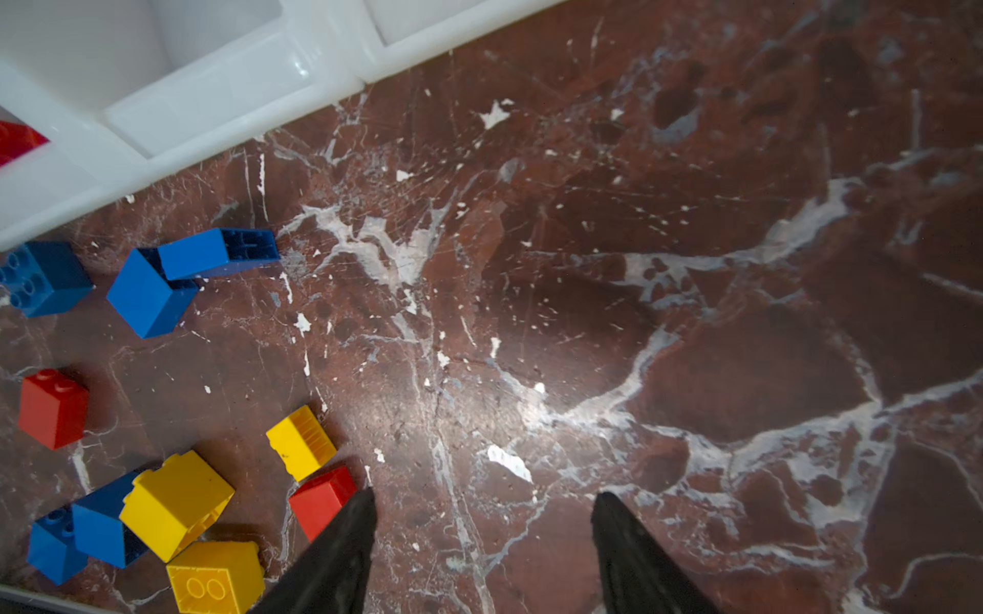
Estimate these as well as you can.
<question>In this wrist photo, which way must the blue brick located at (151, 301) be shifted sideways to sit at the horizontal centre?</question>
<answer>right</answer>
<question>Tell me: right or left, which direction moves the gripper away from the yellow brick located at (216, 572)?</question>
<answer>right</answer>
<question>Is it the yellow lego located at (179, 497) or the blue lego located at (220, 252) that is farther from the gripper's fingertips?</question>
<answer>the yellow lego</answer>
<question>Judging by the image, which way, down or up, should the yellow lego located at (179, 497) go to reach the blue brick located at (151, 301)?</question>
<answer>up</answer>
